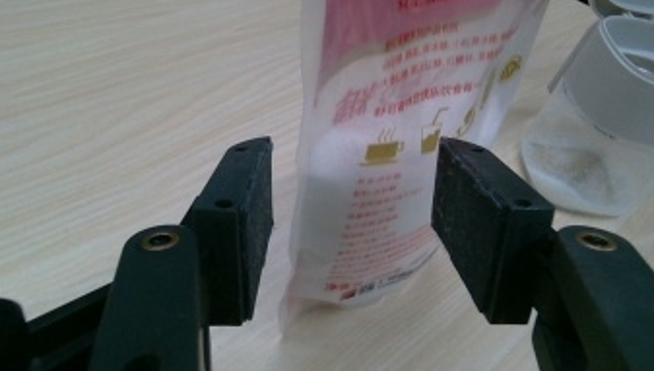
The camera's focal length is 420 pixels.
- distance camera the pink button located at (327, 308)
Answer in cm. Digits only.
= Not visible.
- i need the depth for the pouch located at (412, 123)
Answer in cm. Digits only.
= 13.0
